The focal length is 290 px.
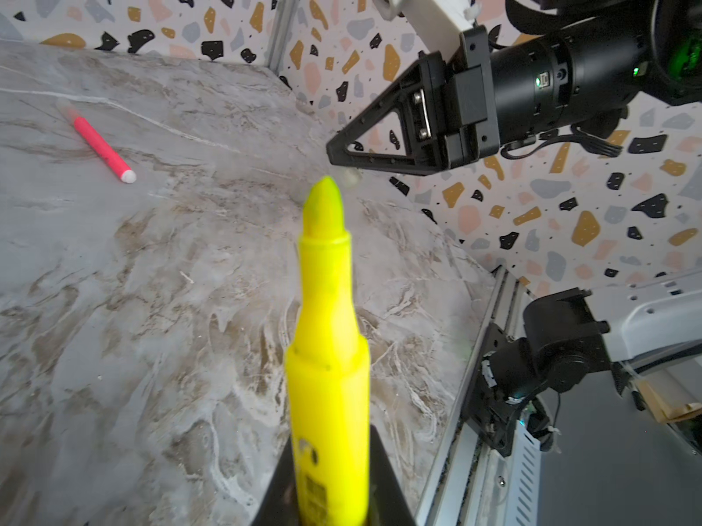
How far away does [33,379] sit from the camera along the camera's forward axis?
0.646 ft

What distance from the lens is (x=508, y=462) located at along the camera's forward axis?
0.355 m

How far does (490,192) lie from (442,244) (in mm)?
157

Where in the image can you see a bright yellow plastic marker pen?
[329,319]

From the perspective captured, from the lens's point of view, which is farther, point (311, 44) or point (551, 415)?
point (311, 44)

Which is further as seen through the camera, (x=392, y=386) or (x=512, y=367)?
(x=512, y=367)

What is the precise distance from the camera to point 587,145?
235 millimetres

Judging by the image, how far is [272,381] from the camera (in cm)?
27.7

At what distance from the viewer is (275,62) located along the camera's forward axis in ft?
2.497

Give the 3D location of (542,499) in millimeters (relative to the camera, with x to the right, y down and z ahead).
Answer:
(225, 261, 347)

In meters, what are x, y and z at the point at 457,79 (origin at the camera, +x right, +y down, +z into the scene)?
(0.061, -0.098, 0.176)

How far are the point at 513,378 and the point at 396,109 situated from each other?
0.346 meters

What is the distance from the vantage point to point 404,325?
0.412 meters

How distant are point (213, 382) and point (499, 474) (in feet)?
1.085

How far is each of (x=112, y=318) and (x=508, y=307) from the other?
24.09 inches

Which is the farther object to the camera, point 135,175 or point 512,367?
point 512,367

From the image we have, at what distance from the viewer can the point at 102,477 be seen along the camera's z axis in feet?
0.606

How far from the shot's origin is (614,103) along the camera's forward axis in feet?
0.680
